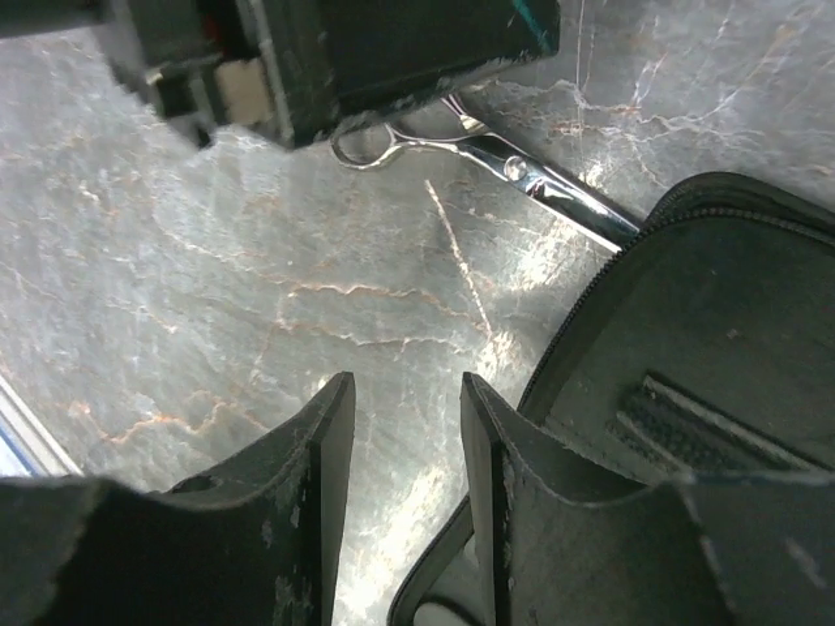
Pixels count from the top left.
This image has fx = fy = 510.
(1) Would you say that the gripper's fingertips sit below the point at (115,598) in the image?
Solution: No.
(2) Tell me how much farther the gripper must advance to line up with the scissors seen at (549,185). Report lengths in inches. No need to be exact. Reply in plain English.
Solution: The scissors seen at (549,185): 2 inches.
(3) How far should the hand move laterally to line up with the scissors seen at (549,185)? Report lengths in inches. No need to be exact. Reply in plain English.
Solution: I'd say 2 inches right.
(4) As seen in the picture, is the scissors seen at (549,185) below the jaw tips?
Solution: No.
